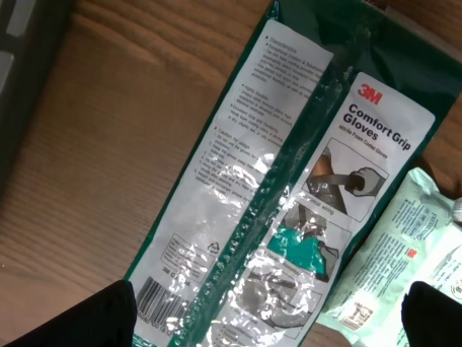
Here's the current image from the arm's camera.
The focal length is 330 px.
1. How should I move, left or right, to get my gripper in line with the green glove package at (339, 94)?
right
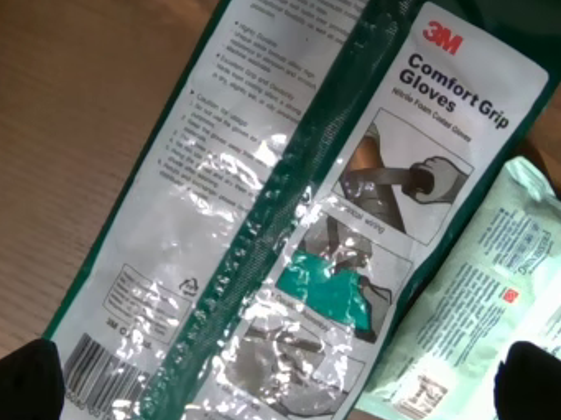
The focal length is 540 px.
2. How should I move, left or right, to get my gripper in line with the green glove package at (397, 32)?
right
